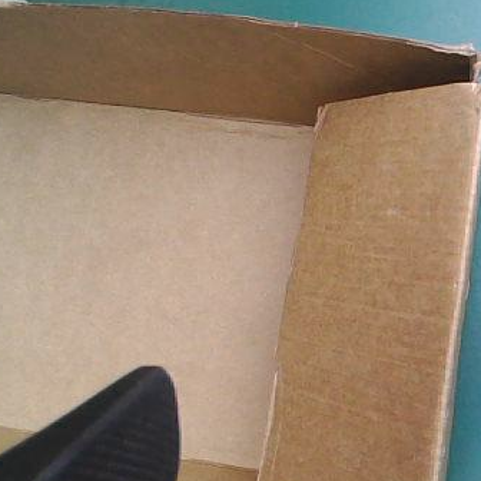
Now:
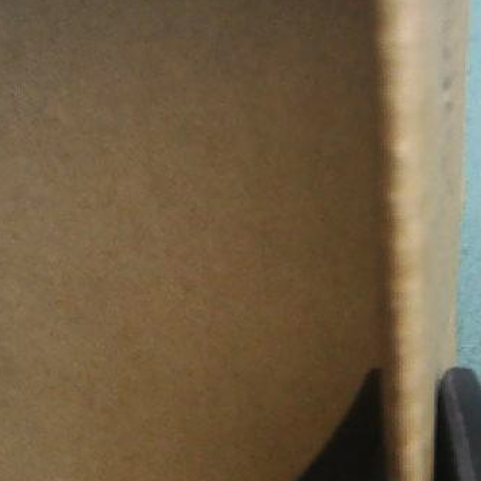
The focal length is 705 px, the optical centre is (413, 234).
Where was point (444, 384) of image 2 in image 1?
on the gripper
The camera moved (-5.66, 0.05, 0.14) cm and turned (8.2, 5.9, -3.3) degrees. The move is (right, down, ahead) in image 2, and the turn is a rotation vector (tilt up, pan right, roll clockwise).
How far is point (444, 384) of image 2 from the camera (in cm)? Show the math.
In image 1: it moves with the camera, so can't triangulate
Depth by eye ≈ 11.0 cm
